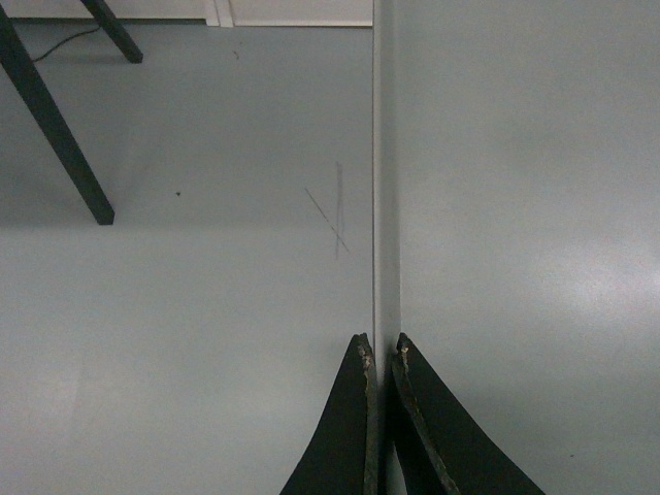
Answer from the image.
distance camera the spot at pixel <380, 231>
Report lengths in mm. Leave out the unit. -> 107
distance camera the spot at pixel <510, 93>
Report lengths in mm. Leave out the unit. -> 133
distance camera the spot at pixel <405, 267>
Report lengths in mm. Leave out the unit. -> 116
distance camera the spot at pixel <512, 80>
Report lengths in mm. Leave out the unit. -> 134
